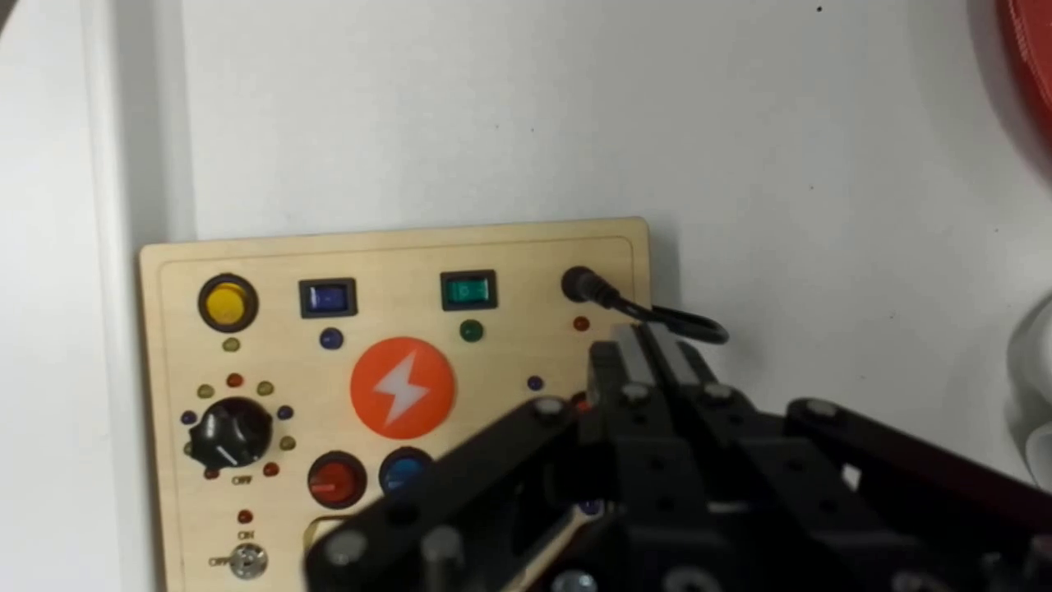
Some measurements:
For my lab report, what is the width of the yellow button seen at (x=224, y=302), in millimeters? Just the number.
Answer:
16
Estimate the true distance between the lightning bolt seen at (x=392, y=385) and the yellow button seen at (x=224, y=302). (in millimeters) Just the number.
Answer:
74
